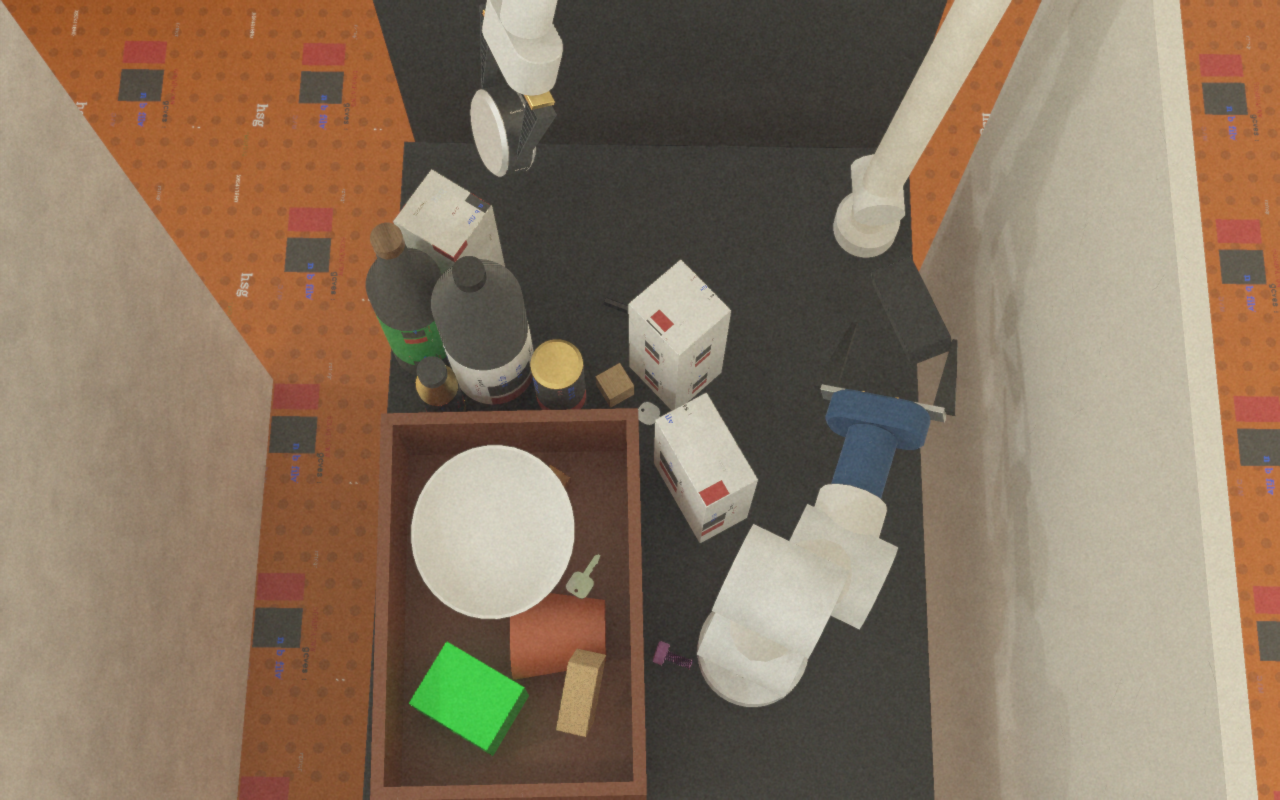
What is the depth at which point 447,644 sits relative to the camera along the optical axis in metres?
1.581

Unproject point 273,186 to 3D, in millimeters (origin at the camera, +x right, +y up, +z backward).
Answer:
(-655, 382, -2836)

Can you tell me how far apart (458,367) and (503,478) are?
0.398 ft

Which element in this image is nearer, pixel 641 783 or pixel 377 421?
pixel 641 783

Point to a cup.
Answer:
(555, 634)

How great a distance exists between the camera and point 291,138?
2863 millimetres

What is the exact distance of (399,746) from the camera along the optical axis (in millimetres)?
1601

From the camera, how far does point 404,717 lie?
1.629m

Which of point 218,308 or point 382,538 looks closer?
point 382,538

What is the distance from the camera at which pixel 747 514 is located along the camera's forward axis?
1678 mm

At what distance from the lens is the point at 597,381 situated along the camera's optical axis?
5.628 ft

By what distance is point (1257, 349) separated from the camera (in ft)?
9.009

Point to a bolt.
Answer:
[670, 656]

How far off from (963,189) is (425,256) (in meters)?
0.701

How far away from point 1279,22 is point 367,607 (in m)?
1.961

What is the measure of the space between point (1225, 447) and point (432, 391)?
1.617 meters

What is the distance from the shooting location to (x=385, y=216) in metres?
2.819

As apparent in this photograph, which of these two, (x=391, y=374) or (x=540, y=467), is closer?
(x=540, y=467)

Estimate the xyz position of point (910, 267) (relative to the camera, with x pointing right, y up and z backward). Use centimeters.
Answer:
(27.4, 13.4, -160.7)
